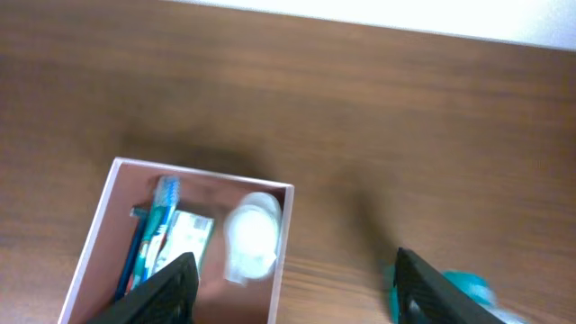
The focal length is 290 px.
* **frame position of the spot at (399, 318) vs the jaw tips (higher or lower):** lower
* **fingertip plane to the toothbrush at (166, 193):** 23 centimeters
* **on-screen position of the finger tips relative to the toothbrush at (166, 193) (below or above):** below
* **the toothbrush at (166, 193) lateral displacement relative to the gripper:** 14 centimeters to the left
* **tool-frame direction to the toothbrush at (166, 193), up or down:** down
